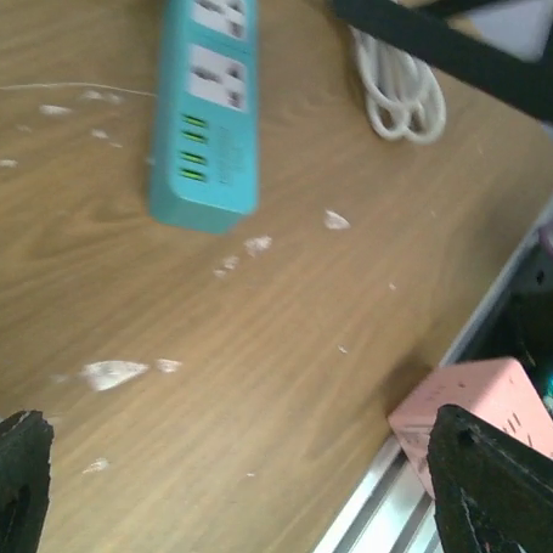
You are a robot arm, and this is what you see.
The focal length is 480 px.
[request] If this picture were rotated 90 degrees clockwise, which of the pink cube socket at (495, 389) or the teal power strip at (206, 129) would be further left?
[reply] The pink cube socket.
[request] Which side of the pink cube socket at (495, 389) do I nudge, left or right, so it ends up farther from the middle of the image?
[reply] Left.
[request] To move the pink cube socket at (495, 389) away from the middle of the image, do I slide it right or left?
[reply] Right.
